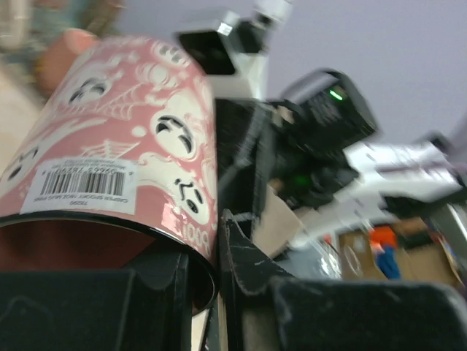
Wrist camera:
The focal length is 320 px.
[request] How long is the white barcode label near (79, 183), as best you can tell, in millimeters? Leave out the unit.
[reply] 29
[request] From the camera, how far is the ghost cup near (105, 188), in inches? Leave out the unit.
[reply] 3
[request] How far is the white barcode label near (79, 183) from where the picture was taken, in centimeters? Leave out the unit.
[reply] 9
